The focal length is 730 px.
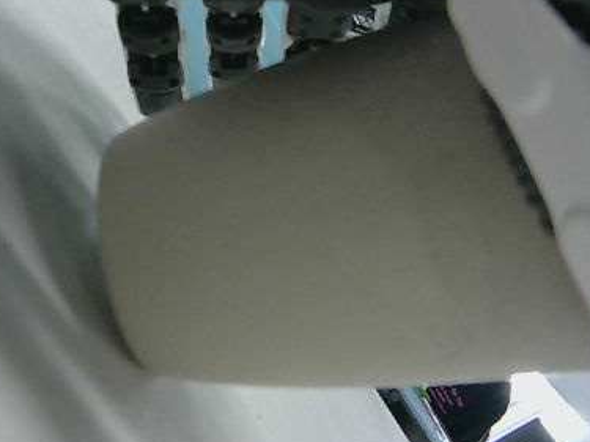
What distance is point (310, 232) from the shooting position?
11.2 centimetres

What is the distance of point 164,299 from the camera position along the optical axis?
12.9cm

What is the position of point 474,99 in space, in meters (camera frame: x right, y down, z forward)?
(0.025, -0.017, 0.103)

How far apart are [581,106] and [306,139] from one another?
4.6 centimetres

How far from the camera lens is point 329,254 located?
4.39 inches

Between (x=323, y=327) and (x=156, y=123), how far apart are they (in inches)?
1.91

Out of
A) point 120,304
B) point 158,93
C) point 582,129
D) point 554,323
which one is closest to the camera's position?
point 582,129

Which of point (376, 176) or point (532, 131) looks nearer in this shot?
point (532, 131)

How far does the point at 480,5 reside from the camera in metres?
0.078

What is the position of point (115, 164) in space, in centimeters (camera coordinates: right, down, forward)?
(-3.4, -1.1, 13.4)

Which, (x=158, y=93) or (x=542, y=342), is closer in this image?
(x=542, y=342)

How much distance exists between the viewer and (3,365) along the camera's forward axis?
10.6 cm

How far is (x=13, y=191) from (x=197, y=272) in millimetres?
47

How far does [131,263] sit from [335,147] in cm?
4.5

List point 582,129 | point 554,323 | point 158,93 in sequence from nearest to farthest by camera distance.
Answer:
point 582,129 < point 554,323 < point 158,93

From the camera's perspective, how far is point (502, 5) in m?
0.076

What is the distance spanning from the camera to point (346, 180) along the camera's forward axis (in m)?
0.109

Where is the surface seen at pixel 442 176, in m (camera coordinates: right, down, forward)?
(0.021, -0.006, 0.104)

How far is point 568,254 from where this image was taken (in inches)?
3.28

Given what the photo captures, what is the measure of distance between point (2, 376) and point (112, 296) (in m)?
0.036

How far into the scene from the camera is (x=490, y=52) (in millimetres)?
80

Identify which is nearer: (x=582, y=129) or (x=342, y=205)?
(x=582, y=129)
